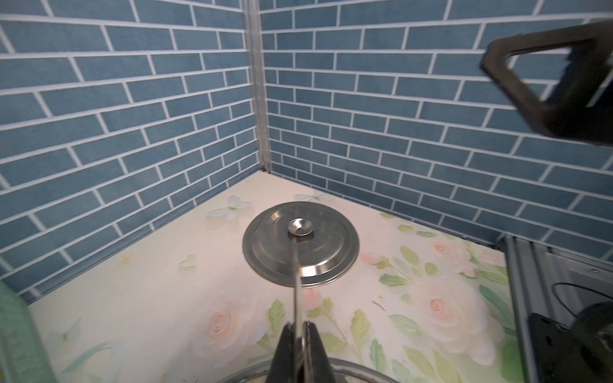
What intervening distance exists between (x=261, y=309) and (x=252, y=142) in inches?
20.15

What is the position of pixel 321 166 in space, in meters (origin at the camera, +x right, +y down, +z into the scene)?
(0.068, -0.112, 0.671)

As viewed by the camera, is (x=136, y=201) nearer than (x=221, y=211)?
Yes

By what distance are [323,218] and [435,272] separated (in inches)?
9.80

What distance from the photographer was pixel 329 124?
1.941 ft

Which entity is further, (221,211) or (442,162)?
(221,211)

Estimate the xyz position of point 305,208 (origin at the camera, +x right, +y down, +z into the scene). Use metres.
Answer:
(0.014, 0.009, 0.554)

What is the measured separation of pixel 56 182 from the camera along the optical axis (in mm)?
368

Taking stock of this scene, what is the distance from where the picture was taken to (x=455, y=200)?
0.513m

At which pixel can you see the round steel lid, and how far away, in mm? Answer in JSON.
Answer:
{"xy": [325, 252], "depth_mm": 440}

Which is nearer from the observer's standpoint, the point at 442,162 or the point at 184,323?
the point at 184,323

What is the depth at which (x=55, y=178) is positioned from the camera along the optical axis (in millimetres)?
365

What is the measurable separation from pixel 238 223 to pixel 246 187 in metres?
0.160

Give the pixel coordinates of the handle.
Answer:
(295, 281)

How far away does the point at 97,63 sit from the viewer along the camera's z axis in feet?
1.193

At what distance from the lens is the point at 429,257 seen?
1.465 feet

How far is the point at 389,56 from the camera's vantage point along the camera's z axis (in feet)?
1.475

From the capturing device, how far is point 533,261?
1.430ft

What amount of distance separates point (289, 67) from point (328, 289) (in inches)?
20.88
